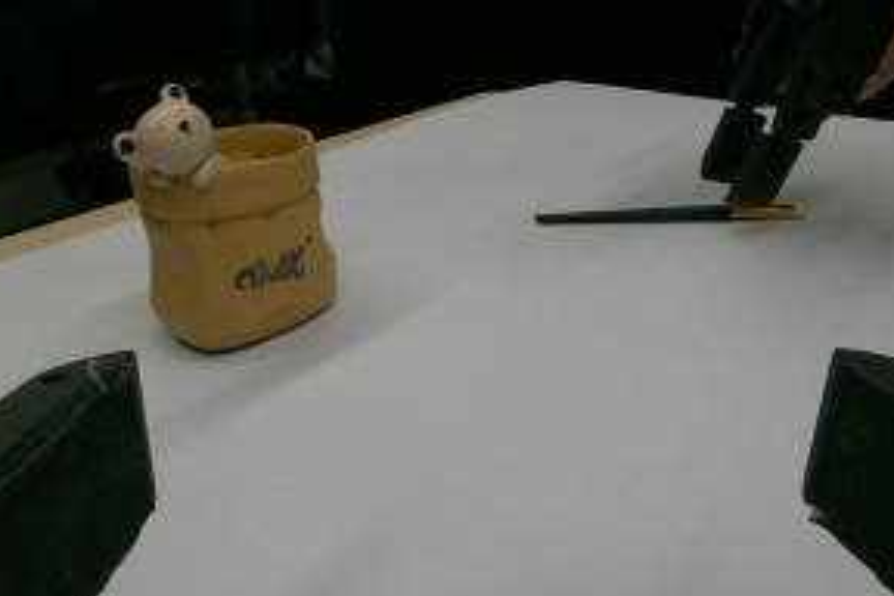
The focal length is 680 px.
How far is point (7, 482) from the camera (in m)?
0.065
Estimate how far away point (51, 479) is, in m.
0.071
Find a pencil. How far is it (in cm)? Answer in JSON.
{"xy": [693, 212], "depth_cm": 38.3}
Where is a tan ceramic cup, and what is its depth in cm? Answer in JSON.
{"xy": [240, 256], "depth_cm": 27.3}
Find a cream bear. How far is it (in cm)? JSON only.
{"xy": [169, 147], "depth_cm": 23.9}
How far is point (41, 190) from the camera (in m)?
1.518
